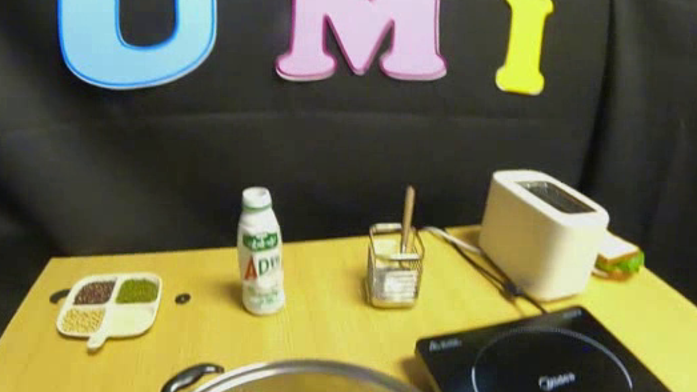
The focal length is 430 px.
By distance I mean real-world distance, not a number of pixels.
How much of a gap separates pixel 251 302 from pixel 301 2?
60.4cm

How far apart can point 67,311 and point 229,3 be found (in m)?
0.65

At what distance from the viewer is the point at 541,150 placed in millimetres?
1019

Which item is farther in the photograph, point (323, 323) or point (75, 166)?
point (75, 166)

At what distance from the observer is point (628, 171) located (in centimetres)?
105.2

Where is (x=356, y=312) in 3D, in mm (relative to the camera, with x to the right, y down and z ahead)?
(14, 196, 613)

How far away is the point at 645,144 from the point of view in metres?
1.03

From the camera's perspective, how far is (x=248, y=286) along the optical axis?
577 millimetres

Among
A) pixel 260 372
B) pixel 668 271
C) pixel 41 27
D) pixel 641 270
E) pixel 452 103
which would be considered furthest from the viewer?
pixel 668 271

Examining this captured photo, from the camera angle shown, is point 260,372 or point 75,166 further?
point 75,166

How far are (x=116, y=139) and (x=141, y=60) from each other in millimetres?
170

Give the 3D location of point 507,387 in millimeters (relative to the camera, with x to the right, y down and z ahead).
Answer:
(179, 230, 399)

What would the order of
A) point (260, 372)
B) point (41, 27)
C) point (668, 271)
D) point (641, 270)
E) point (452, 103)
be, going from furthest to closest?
point (668, 271) > point (452, 103) > point (641, 270) > point (41, 27) > point (260, 372)

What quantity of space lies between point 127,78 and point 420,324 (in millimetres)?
671

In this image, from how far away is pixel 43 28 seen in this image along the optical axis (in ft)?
1.84

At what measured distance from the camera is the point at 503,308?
2.052ft

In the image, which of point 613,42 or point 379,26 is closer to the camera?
point 379,26

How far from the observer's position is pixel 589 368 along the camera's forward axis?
40.9 cm

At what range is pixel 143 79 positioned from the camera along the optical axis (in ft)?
2.18

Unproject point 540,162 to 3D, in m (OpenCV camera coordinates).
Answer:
(0.501, -0.106, 1.031)

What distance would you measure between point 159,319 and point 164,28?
55.5 centimetres

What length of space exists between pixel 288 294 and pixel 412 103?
0.51m

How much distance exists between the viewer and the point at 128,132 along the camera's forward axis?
27.45 inches
